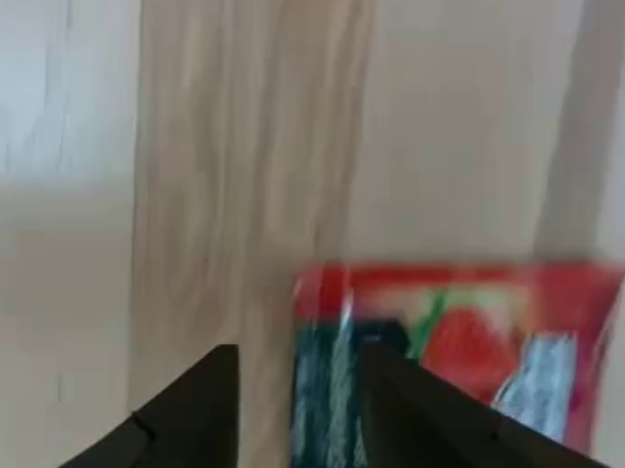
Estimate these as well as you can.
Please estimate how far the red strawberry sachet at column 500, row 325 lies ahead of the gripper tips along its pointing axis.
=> The axial distance from the jaws to the red strawberry sachet at column 500, row 325 is 2.8 centimeters.
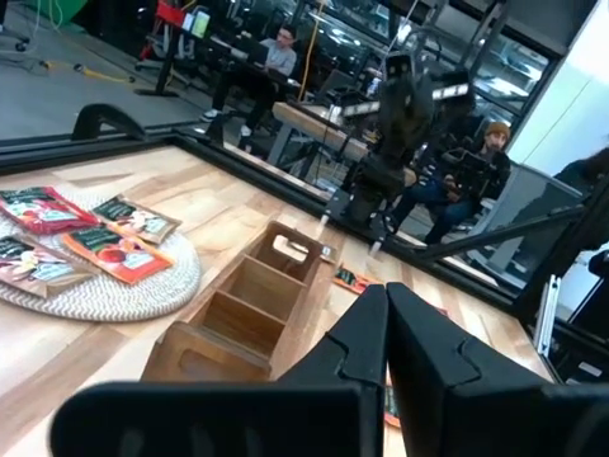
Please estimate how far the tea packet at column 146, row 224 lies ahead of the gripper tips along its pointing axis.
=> The axial distance from the jaws to the tea packet at column 146, row 224 is 31.8 centimeters.
